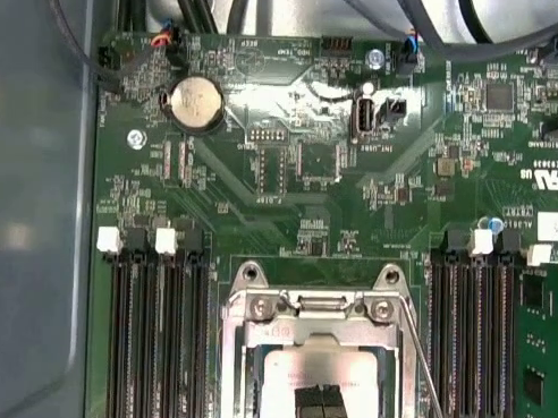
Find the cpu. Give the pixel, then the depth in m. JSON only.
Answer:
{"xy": [324, 367], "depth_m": 0.166}

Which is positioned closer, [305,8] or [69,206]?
[69,206]

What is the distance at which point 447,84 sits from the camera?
0.597 ft

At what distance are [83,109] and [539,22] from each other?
197 millimetres

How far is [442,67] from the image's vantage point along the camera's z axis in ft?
0.599

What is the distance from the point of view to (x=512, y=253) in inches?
6.51

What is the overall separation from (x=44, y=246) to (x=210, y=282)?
2.34 inches

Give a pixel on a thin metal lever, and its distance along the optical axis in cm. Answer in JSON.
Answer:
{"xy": [425, 369], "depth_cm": 17.1}

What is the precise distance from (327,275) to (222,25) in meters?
0.118

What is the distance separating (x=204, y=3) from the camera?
0.196 meters

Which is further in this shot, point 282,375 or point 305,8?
point 305,8

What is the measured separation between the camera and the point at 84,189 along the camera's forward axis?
174 mm

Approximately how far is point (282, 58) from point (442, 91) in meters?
0.066

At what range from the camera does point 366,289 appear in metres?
0.174

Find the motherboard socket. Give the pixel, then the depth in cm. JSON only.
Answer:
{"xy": [313, 306], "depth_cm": 17.0}

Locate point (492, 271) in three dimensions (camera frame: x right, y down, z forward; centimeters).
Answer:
(8.3, 2.4, 17.1)

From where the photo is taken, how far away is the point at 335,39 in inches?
7.05

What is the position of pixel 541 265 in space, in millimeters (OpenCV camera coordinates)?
(94, 20, 156)

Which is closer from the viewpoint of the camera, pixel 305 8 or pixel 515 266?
pixel 515 266

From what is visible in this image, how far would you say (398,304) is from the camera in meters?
0.172
